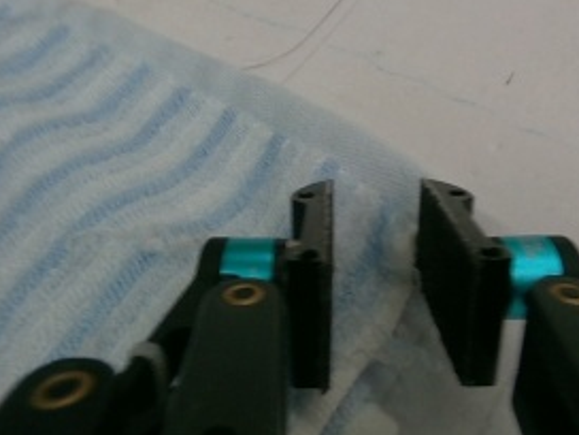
[INFO] front-most of point (294, 291), the towel at (39, 163): point (294, 291)
[INFO] front-most of point (433, 207), point (109, 129): point (433, 207)
[INFO] front-most of point (294, 65), point (18, 282): point (18, 282)
